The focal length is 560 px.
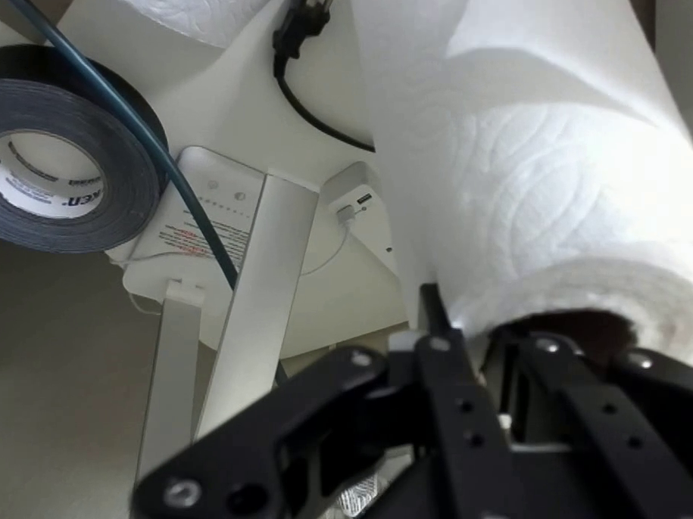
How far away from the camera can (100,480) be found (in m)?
0.659

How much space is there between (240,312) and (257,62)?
19.6 centimetres

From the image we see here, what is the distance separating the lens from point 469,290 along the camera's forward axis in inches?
5.38

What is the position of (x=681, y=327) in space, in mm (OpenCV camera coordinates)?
(85, 17, 140)

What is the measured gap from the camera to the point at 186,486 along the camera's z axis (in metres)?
0.085

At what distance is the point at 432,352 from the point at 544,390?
0.026 meters

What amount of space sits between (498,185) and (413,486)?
8.0cm

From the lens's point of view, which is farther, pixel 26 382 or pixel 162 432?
pixel 26 382

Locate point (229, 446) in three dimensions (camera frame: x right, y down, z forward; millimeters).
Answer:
(-19, 31, 93)

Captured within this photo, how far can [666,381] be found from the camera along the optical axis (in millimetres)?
110

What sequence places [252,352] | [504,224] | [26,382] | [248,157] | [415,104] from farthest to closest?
1. [26,382]
2. [248,157]
3. [252,352]
4. [415,104]
5. [504,224]

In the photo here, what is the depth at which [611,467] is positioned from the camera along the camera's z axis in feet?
0.265

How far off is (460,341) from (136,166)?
33.2 cm

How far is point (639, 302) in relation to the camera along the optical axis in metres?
0.134

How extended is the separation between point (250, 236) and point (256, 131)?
149mm

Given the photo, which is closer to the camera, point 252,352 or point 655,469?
point 655,469

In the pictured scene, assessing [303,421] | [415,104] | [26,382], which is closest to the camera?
[303,421]

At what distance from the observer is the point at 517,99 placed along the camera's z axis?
0.475 ft

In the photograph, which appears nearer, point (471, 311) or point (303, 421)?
point (303, 421)

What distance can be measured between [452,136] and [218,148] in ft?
1.090

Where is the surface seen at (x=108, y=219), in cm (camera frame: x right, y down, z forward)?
(-18.3, -3.1, 43.1)

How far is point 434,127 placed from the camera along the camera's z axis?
0.157 metres

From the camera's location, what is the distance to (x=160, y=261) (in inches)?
19.90
